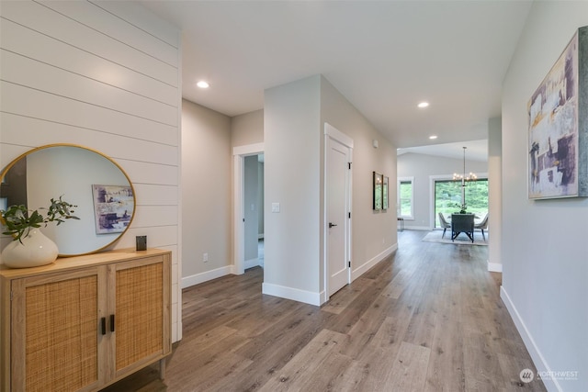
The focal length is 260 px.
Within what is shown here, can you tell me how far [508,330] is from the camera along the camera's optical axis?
2.46 metres

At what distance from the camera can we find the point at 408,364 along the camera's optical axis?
77.6 inches

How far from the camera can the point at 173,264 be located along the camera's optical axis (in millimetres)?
2143

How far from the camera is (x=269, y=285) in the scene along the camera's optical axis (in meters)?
3.42

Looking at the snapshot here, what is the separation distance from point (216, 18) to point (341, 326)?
2942 millimetres

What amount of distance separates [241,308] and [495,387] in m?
2.29

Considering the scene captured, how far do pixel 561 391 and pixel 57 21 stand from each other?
3581mm

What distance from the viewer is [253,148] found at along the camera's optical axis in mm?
4184

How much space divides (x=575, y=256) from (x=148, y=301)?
2429mm

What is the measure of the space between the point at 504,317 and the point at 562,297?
61.8 inches

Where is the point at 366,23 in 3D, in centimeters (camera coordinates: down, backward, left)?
(-144, -220, -60)

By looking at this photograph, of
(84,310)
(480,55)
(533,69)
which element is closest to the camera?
(84,310)

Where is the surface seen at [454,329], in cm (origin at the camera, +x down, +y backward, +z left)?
(126, -251, -152)

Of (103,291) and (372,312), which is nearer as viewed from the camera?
(103,291)

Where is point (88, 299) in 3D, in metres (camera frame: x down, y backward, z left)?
(0.56, -1.44, 1.11)

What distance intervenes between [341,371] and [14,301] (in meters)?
1.91

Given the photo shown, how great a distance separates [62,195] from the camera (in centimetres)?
157

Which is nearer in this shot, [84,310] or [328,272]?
[84,310]

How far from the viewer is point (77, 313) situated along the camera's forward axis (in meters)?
1.40

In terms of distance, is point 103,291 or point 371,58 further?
point 371,58

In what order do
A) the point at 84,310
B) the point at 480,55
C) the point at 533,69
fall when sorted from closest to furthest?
the point at 84,310 < the point at 533,69 < the point at 480,55

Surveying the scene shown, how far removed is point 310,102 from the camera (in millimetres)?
3102

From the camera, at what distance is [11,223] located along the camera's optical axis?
132 centimetres
